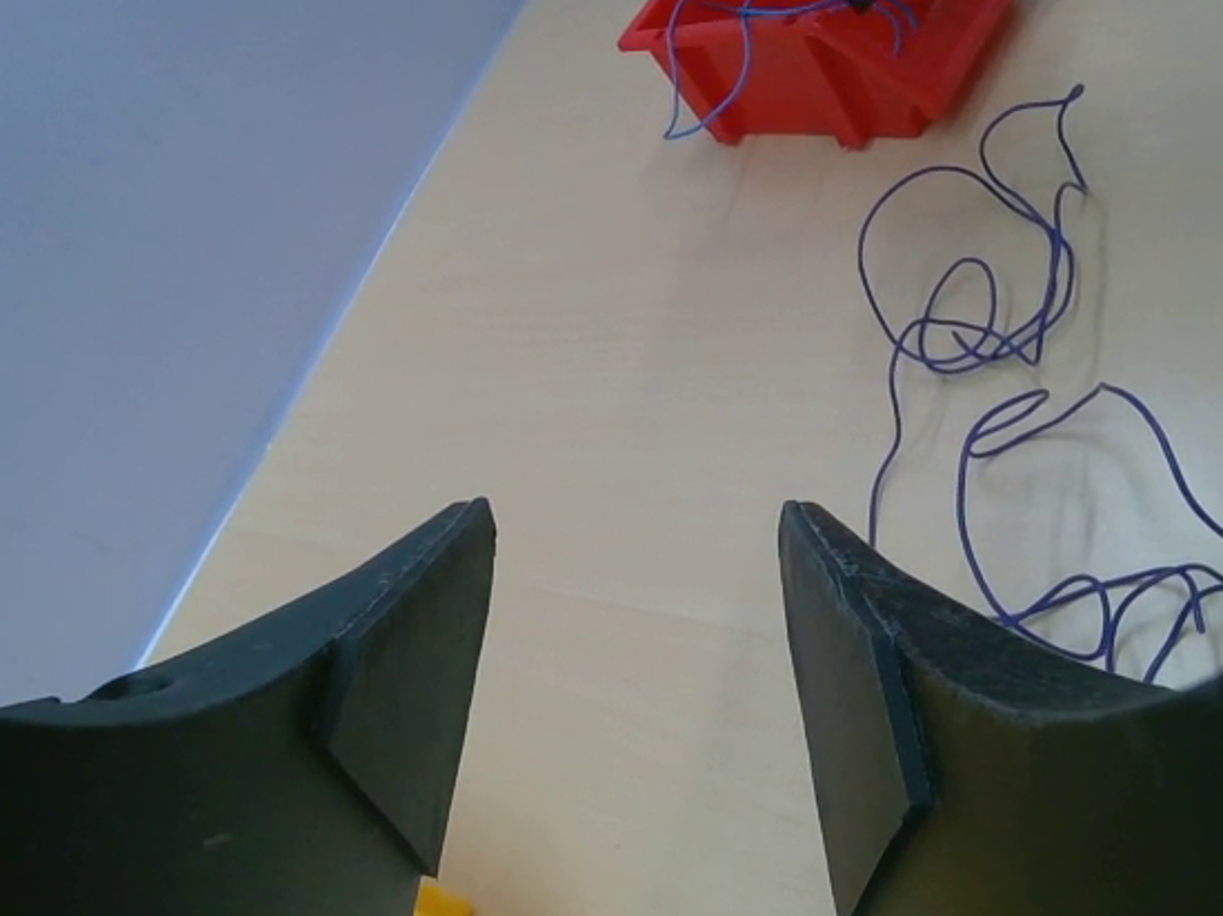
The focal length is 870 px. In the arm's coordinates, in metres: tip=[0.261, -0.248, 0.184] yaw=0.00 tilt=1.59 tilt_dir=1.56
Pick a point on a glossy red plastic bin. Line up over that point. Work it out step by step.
Glossy red plastic bin: pixel (828, 74)
Going straight down, the gripper lands at: (970, 779)
Error right in the image ≈ 0.023 m (measured in the arm's xy plane; from this camera angle, the point appears left of the landing spot)
Error up in the image ≈ 0.294 m
Image right, in the arm's axes = (cos(yaw), sin(yaw)) = (cos(0.00), sin(0.00)) = (1.000, 0.000)
Image up, in the arm's axes = (-sin(yaw), cos(yaw)) = (0.000, 1.000)
Move = error right × image right + error up × image up = 0.023 × (1.000, 0.000) + 0.294 × (0.000, 1.000) = (0.023, 0.294) m
Goal = tip + move = (0.261, -0.248) + (0.023, 0.294) = (0.284, 0.046) m
Length of the move = √(0.023² + 0.294²) = 0.295 m
Lined up before the move (within 0.02 m)? 0.295 ≥ 0.02, so no
